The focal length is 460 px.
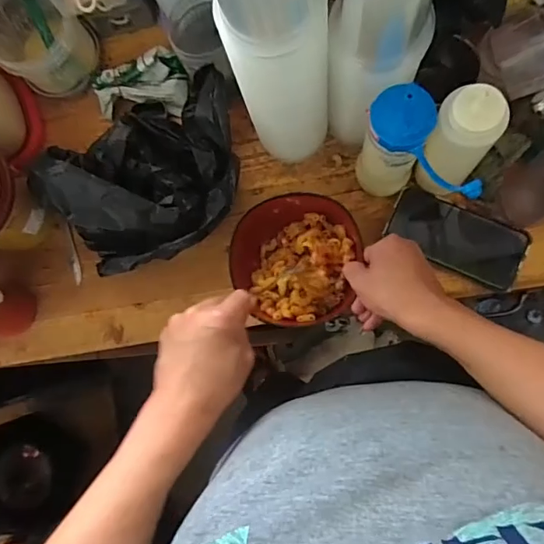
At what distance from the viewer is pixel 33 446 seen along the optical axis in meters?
1.318

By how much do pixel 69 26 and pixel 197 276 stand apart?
344 millimetres

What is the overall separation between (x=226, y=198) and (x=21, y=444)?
1.126 meters

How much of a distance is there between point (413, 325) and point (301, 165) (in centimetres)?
27.9

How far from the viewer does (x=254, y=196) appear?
24.16 inches

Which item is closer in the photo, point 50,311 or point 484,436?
point 484,436

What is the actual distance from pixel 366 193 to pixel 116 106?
0.355 metres

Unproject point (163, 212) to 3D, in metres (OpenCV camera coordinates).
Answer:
(-0.127, -0.069, 0.542)

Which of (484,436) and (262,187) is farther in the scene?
(262,187)

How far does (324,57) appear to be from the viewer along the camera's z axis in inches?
17.05

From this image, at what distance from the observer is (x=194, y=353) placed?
0.384 meters

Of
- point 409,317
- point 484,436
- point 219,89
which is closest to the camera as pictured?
point 484,436

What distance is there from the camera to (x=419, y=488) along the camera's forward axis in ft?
0.846

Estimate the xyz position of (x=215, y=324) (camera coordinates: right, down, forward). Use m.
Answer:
(-0.048, 0.044, 0.392)

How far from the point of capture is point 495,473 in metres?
0.264

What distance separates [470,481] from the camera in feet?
0.850

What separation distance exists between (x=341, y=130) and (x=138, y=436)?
1.411 ft

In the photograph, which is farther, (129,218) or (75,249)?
(75,249)

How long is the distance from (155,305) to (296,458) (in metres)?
0.371

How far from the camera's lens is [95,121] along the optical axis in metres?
0.664

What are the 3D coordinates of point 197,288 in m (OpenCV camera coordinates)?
(-0.098, 0.022, 0.607)

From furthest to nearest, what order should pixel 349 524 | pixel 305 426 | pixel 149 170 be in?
pixel 149 170 → pixel 305 426 → pixel 349 524

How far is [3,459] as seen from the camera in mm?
1246
